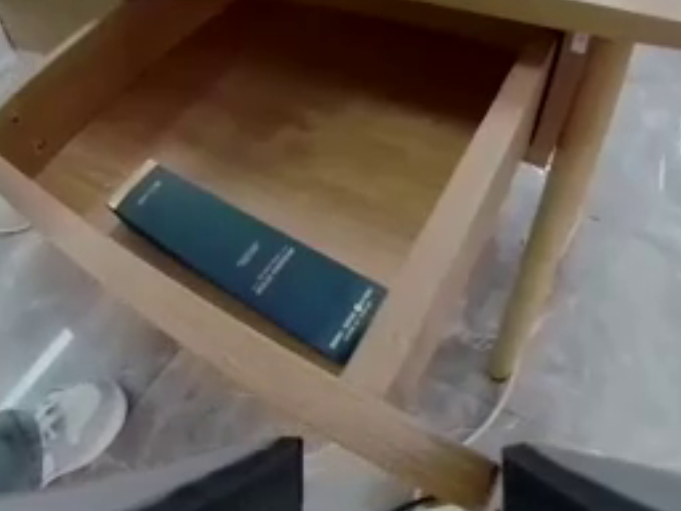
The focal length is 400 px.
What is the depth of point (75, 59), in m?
0.258
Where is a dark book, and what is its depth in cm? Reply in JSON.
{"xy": [320, 302], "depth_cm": 18.6}
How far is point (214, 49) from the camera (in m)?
0.332
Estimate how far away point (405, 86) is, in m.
0.292
